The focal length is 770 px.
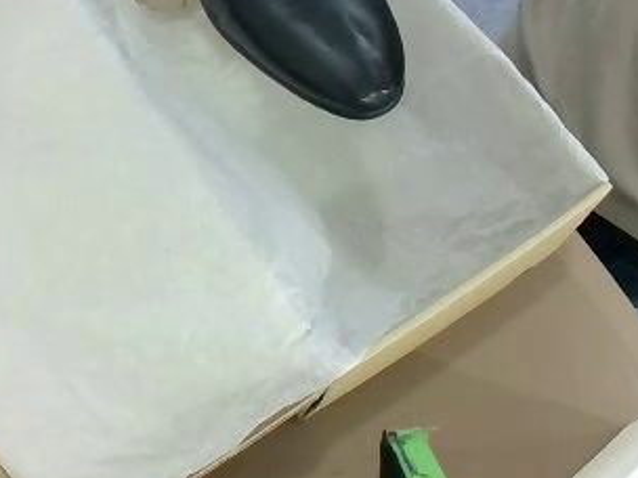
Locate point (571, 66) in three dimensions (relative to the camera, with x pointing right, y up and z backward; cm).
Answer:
(19.8, 12.9, -56.0)

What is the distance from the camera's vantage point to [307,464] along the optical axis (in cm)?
44.4

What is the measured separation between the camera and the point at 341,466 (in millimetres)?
444

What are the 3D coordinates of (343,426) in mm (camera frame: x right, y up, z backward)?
(17, -113, -457)

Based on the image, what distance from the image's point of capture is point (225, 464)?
1.455ft

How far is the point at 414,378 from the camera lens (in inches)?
18.64

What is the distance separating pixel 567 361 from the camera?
48.1cm

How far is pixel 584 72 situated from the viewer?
54.9 cm

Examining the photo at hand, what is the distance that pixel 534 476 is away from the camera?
452 millimetres

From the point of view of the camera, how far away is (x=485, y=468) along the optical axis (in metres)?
0.451

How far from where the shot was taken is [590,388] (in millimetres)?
474
